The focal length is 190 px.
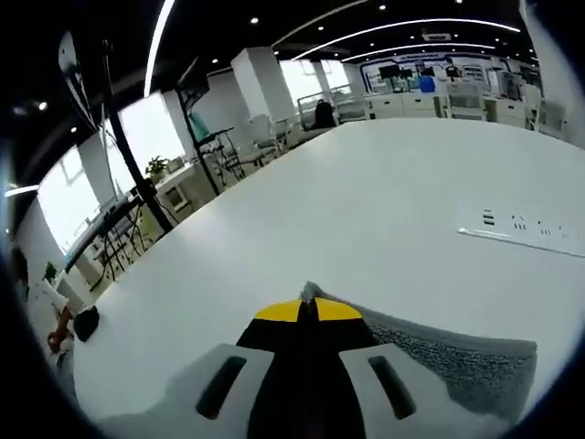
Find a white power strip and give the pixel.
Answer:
[535, 233]

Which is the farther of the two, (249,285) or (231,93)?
(231,93)

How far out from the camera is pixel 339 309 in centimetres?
9.7

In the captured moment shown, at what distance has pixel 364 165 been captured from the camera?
31.9cm

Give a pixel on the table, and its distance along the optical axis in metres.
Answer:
[347,210], 0.221 metres

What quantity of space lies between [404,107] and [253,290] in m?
2.463

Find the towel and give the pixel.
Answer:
(457,361)

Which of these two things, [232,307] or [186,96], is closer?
[232,307]

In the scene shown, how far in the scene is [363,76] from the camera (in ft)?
17.281

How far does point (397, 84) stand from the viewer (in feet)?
12.915

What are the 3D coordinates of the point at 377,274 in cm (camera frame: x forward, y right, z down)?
(13.8, 5.8, 4.7)

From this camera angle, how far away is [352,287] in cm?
13.6

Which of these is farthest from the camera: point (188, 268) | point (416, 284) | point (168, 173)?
point (168, 173)

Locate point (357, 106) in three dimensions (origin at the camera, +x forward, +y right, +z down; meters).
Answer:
(2.169, 0.713, -1.393)

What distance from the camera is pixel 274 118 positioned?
368.2cm

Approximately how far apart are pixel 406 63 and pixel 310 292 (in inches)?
261.13

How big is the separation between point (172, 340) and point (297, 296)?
0.135 metres

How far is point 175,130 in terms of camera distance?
333.0 cm

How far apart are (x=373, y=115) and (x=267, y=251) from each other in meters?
2.544

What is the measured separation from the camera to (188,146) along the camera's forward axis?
3.639 metres
